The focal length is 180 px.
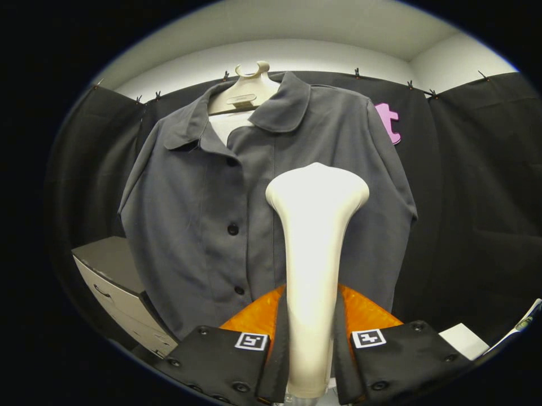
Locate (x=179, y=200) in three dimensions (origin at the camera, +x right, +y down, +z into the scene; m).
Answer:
(-0.142, -0.006, 0.261)

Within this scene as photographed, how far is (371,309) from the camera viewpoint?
0.264 feet

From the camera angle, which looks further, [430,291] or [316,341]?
[430,291]

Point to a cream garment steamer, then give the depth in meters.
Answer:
(314,237), 0.122 meters

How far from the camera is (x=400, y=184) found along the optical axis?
0.179m

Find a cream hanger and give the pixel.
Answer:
(246, 87)

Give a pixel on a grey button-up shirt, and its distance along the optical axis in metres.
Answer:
(204,225), 0.251 metres

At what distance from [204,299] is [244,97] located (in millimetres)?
377

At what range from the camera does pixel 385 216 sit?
185 millimetres

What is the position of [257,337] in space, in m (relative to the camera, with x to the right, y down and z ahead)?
(-0.011, 0.070, 0.063)

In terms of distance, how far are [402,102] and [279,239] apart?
4.039 feet

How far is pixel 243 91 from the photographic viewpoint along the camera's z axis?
279mm

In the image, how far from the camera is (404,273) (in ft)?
2.451

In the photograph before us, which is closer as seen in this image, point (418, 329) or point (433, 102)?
point (418, 329)

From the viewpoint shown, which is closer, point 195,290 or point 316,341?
point 316,341

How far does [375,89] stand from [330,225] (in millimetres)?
1218

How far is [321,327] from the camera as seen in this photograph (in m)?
0.088

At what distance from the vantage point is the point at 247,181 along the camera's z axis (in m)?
0.240

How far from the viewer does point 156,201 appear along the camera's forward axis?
270 mm

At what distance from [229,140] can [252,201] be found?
107 mm
